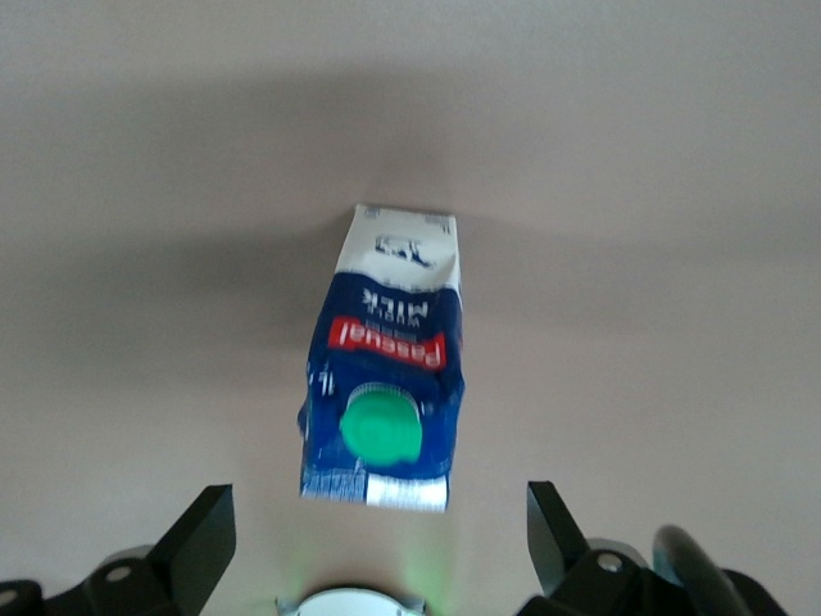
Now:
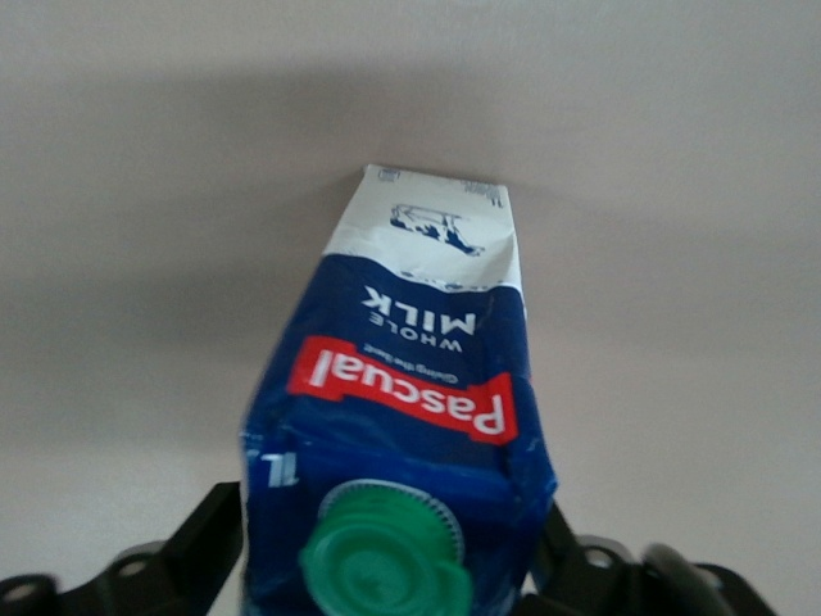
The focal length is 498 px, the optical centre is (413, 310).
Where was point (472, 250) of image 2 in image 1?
[428, 265]
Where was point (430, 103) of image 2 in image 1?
[399, 161]
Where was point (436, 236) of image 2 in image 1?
[405, 257]
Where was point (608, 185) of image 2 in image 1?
[528, 213]
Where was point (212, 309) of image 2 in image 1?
[245, 310]
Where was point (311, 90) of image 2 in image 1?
[316, 154]
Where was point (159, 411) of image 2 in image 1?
[202, 389]
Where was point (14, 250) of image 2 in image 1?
[101, 270]
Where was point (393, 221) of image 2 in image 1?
[376, 248]
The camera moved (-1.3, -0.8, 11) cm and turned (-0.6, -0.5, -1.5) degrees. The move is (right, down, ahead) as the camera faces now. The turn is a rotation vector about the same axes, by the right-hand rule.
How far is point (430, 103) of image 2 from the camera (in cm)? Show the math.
Match in image 1: (399, 161)
Lens distortion: small
Corrected for the turn = (399, 161) rotated by (0.6, 0.5, 1.5) degrees = (407, 155)
Disparity in y = 155 - 103 = 52 px
Pixels from centre = 155 - 310 = -155 px
Depth = (focal length × move down - pixels from centre × move ahead) / disparity = (498 × (-0.8) - (-155) × 11) / 52 = (-398.4 - (-1705)) / 52 = 1306.6 / 52 = 25.1 cm
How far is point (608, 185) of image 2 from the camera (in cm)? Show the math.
Match in image 1: (528, 213)
Lens distortion: small
Corrected for the turn = (528, 213) rotated by (0.6, 0.5, 1.5) degrees = (535, 210)
Disparity in x = 535 - 608 = -73 px
Pixels from centre = 535 - 413 = 122 px
Depth = (focal length × move right - pixels from centre × move ahead) / disparity = (498 × (-1.3) - 122 × 11) / (-73) = (-647.4 - 1342) / (-73) = -1989.4 / (-73) = 27.3 cm
